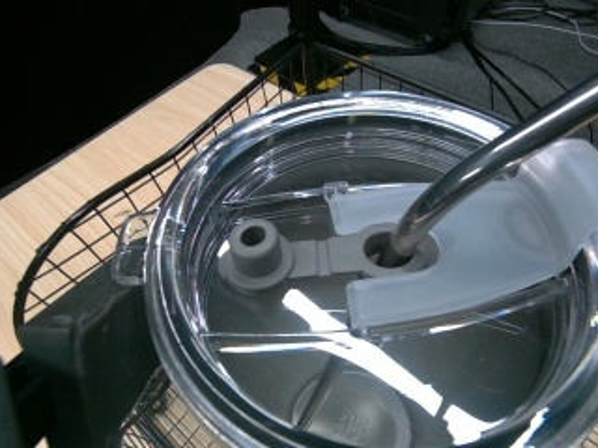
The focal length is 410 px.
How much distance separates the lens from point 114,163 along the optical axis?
41.7cm

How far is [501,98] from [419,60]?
33.3 cm

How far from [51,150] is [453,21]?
1.302 metres

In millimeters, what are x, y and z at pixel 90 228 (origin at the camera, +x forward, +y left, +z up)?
(371, 182, -4)

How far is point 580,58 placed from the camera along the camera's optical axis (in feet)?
4.569

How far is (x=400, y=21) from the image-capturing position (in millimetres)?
1457

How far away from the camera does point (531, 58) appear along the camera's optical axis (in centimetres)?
141.4

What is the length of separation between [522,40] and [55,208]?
66.37 inches

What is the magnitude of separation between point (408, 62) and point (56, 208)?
137.0cm

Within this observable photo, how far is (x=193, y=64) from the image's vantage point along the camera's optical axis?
47.64 inches

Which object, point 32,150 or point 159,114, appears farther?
point 32,150

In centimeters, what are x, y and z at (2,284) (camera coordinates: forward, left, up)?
(34.7, 23.9, -4.9)

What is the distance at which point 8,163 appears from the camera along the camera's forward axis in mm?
911

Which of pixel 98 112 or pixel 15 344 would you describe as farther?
pixel 98 112

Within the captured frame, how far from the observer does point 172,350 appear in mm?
70

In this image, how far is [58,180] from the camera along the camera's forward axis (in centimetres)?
41.0

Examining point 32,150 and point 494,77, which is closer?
point 32,150
